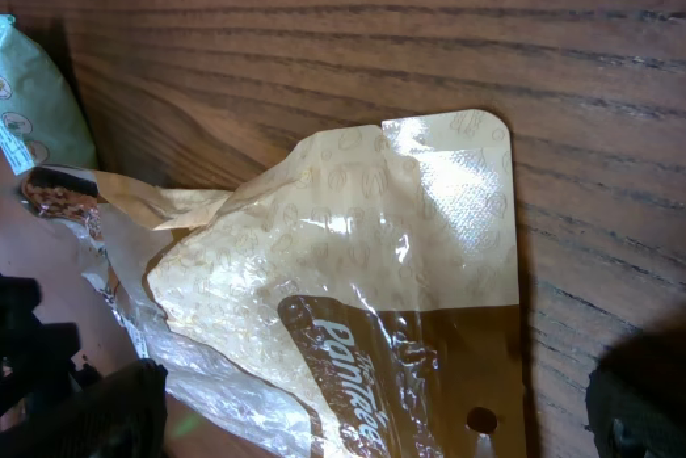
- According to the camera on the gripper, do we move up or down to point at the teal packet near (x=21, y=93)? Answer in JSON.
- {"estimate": "up"}
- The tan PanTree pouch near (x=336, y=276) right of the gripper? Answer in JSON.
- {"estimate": false}
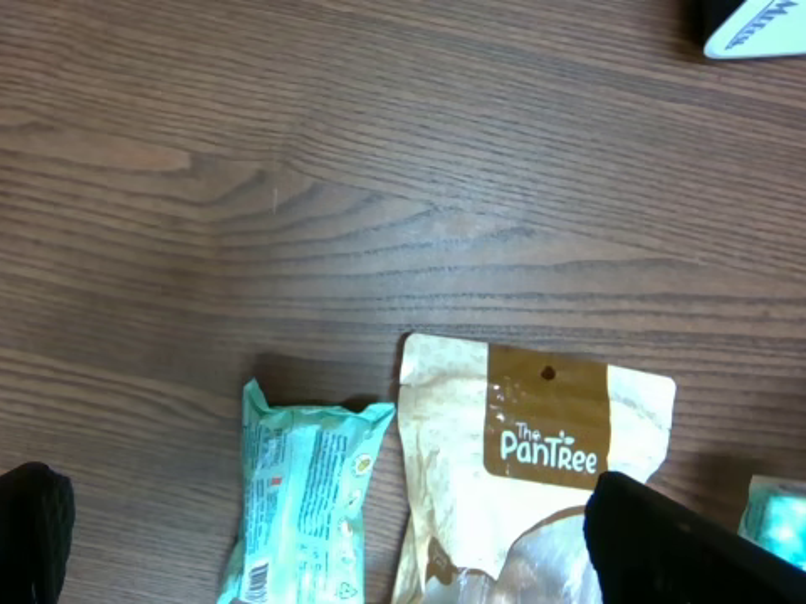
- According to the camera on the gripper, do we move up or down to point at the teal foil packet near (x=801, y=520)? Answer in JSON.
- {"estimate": "down"}
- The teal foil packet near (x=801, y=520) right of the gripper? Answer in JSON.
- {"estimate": true}
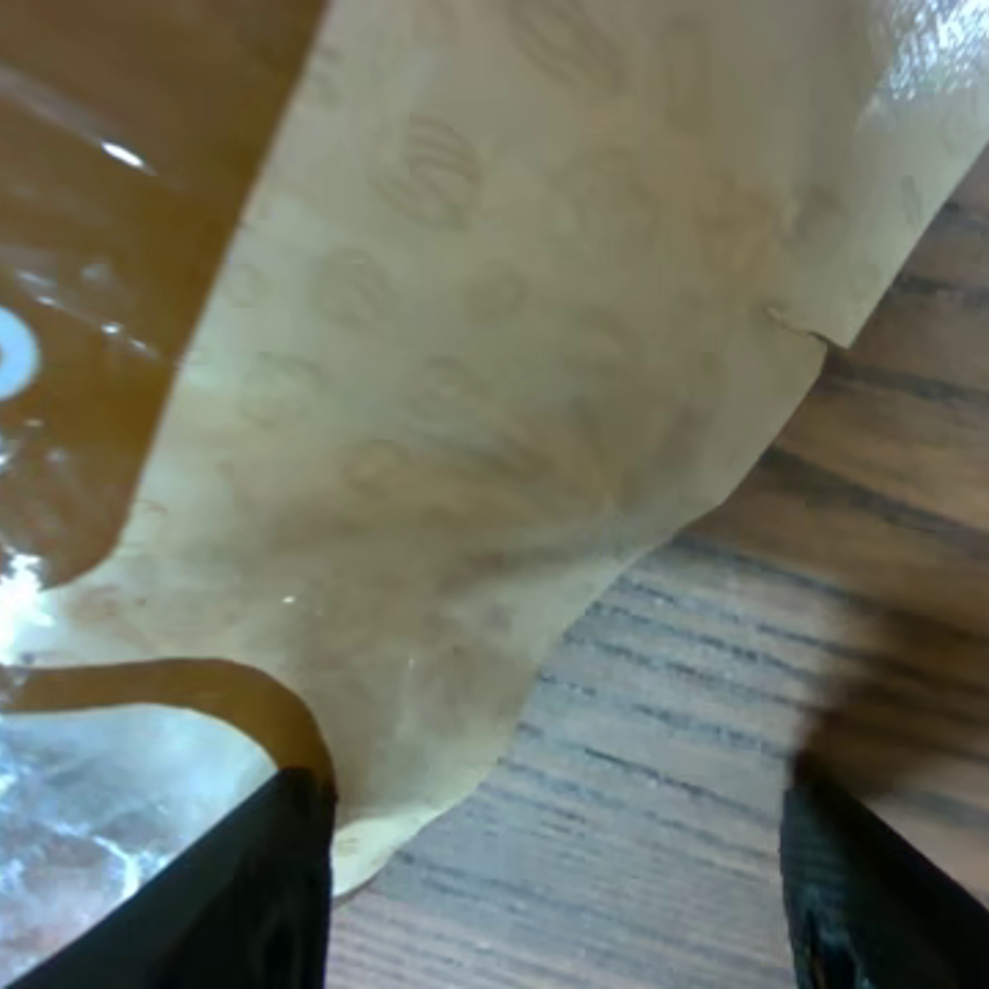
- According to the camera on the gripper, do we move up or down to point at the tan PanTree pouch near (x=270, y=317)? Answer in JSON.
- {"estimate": "up"}
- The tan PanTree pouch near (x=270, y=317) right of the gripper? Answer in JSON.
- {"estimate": false}
